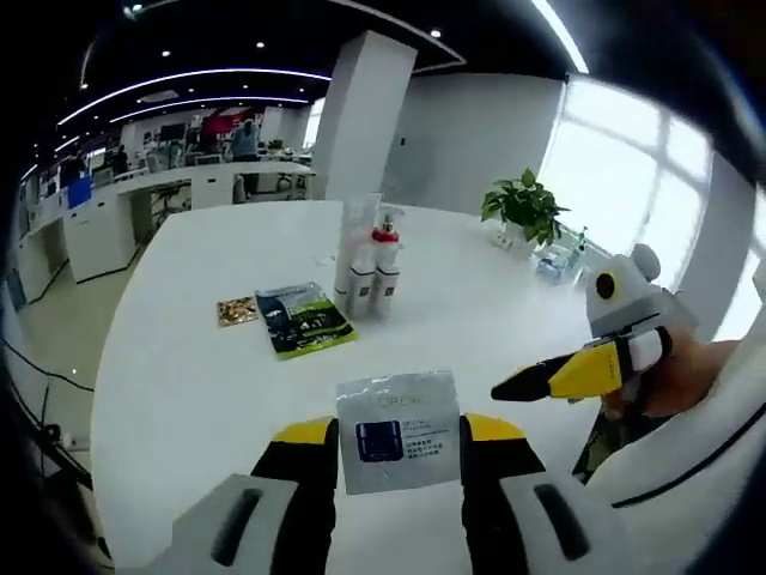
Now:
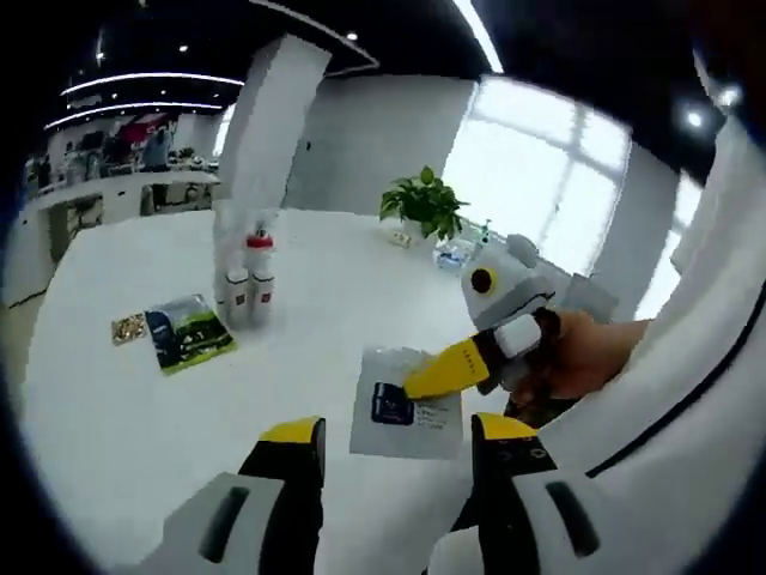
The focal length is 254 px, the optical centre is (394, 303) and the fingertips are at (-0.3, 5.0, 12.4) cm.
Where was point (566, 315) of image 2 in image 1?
[674, 332]
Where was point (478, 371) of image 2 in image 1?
[614, 381]
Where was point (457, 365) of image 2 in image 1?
[599, 372]
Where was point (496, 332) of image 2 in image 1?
[629, 343]
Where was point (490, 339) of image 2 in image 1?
[624, 350]
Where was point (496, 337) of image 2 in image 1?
[630, 348]
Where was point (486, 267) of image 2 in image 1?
[612, 275]
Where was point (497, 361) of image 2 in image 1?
[626, 372]
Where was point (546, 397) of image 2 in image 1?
[636, 413]
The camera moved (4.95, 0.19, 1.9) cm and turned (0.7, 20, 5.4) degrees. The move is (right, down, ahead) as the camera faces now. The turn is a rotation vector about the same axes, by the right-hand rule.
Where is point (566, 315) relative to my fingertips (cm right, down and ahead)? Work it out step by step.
Match in image 1: (674, 332)
Lens distortion: too large to triangulate
Depth ≈ 16.7 cm
Right of the camera ≈ 13.6 cm
Down from the camera ≈ 0.9 cm
Offset = (right, down, depth) - fingertips = (13.6, 0.9, 16.7) - (-0.3, 5.0, 12.4) = (13.9, -4.1, 4.3) cm
Between the fingers? no
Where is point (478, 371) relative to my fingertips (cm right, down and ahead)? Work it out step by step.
Match in image 1: (614, 381)
Lens distortion: too large to triangulate
Depth ≈ 13.1 cm
Right of the camera ≈ 4.6 cm
Down from the camera ≈ 3.7 cm
Offset = (right, down, depth) - fingertips = (4.6, 3.7, 13.1) - (-0.3, 5.0, 12.4) = (4.9, -1.3, 0.7) cm
Between the fingers? maybe
